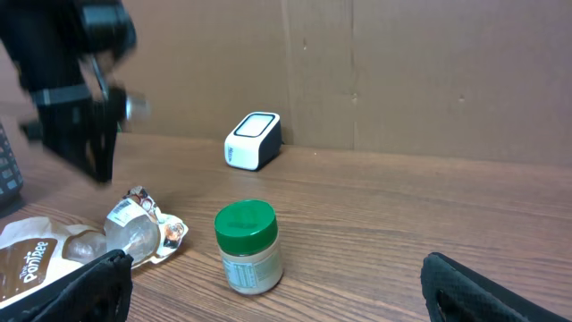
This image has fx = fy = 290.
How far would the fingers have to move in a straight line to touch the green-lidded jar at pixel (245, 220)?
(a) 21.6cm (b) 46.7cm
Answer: (a)
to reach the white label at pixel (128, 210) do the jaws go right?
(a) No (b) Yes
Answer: (a)
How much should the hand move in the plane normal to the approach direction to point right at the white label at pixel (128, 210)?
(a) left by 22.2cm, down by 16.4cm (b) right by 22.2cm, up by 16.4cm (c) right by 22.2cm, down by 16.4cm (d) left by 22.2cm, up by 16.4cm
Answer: (a)
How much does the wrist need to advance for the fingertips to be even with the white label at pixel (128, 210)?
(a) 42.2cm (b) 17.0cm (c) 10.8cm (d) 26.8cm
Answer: (d)
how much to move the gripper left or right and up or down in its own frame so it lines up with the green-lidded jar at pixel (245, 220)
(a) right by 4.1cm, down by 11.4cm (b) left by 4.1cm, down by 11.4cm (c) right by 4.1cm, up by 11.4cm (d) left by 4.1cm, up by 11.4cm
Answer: (b)
